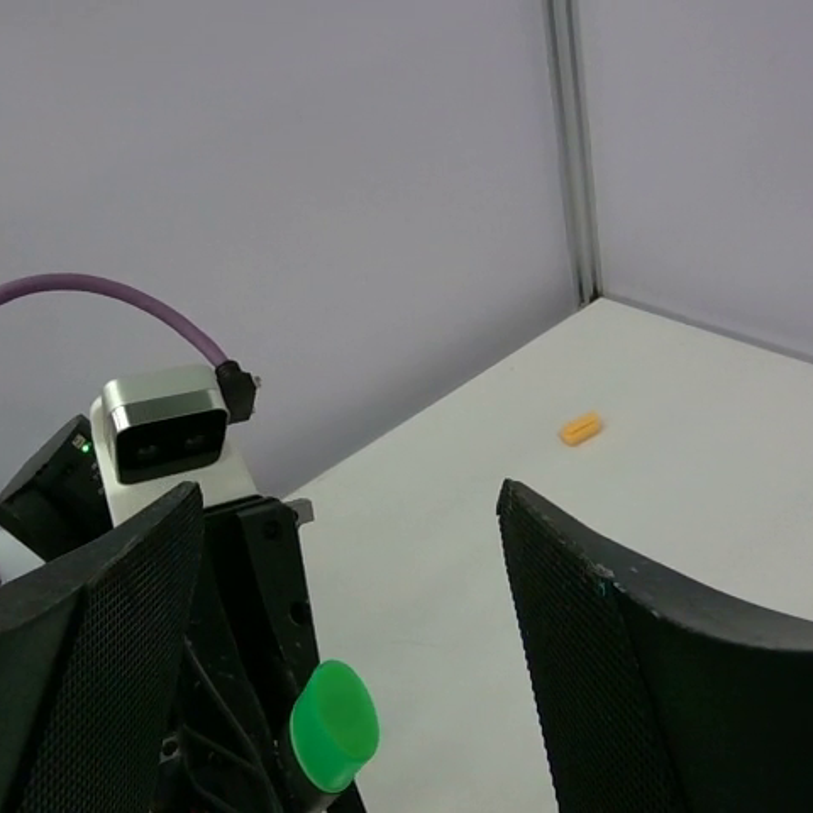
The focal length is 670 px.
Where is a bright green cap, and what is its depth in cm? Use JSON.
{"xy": [332, 720], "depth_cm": 17.8}
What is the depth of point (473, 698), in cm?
53.3
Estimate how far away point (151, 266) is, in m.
0.678
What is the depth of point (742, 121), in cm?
68.3
